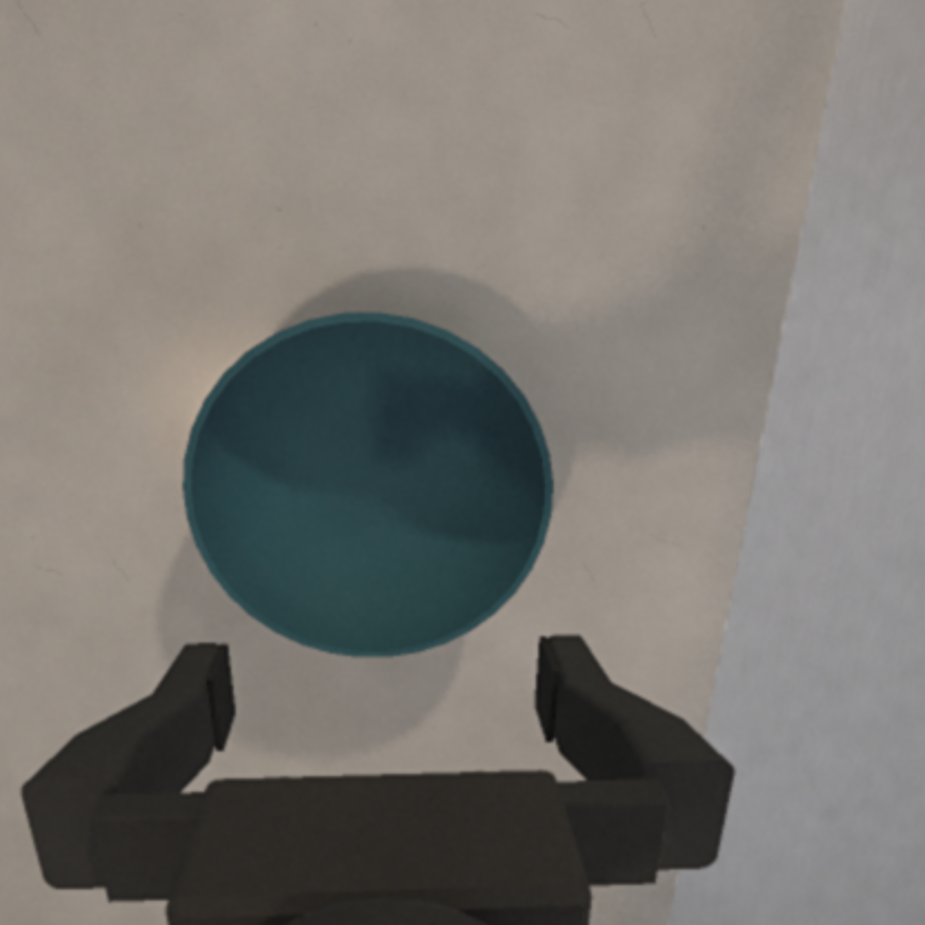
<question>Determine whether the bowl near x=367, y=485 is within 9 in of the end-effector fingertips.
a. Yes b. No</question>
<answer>a</answer>
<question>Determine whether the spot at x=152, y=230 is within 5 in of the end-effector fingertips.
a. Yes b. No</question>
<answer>b</answer>
